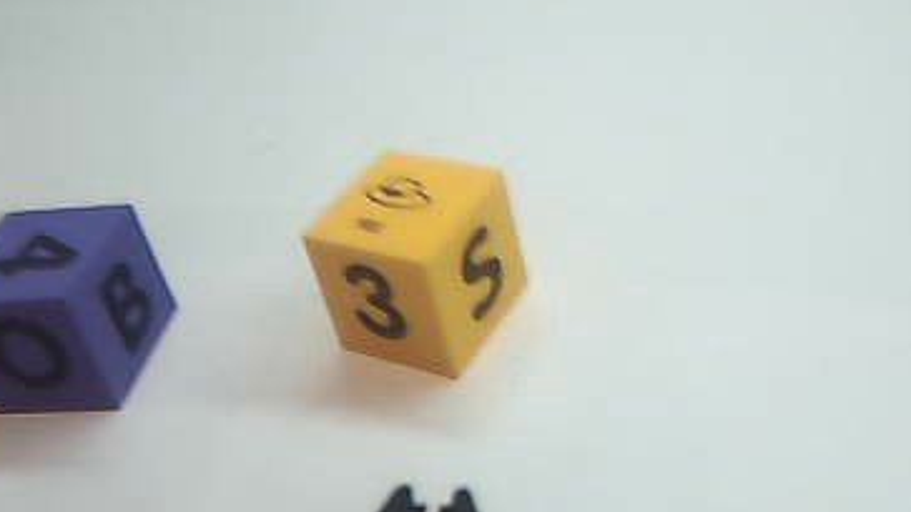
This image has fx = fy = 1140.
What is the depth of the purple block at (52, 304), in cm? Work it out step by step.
True size ≈ 6.9 cm
Opposite edges: (46, 212), (59, 410)
Apparent size = √((59 - 46)² + (410 - 212)²) = 198 px
Depth = focal length · true size / apparent size = 1140 · 6.9 / 198 = 39.7 cm
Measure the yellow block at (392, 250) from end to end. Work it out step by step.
True size ≈ 7.8 cm
Opposite edges: (306, 228), (522, 285)
Apparent size = √((522 - 306)² + (285 - 228)²) = 223 px
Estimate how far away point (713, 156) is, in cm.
45.6
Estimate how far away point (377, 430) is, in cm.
36.2
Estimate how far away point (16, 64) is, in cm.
65.4
